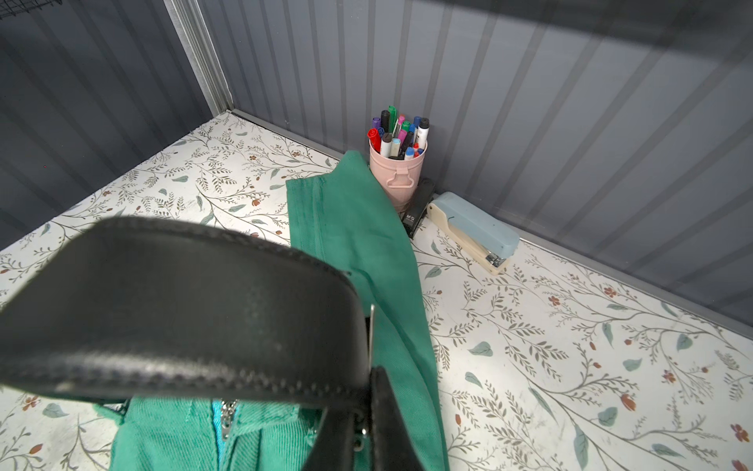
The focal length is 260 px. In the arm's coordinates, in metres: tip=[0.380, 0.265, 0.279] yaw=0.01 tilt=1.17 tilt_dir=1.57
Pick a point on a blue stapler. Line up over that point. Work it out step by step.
Blue stapler: at (482, 234)
Going straight down, the gripper lands at: (357, 442)
Gap right in the picture ≈ 0.181 m
Gap up in the picture ≈ 0.234 m
Picture right, in the arm's axes = (cos(yaw), sin(yaw)) = (cos(0.01), sin(0.01)) = (1.000, 0.010)
Picture up, in the arm's axes = (-sin(yaw), cos(yaw)) = (-0.010, 1.000)
Move = gap right * picture right + gap up * picture up = 0.181 * (1.000, 0.010) + 0.234 * (-0.010, 1.000) = (0.179, 0.236) m
Target = tip + move = (0.380, 0.265) + (0.179, 0.236) = (0.559, 0.501) m
Length of the move = sqrt(0.179^2 + 0.236^2) = 0.296 m
Lined up already (within 0.02 m)? 0.296 >= 0.02, so no
